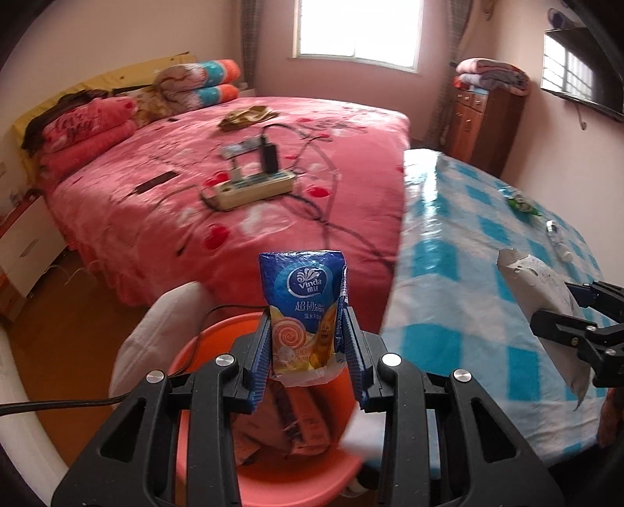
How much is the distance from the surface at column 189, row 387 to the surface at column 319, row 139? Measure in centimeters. 81.7cm
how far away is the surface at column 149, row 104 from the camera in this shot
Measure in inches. 46.1in
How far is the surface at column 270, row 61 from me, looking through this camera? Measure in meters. 2.162m
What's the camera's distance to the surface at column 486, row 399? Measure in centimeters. 4.8cm
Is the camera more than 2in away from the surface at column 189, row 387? yes
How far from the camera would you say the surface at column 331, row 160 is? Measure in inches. 24.6in
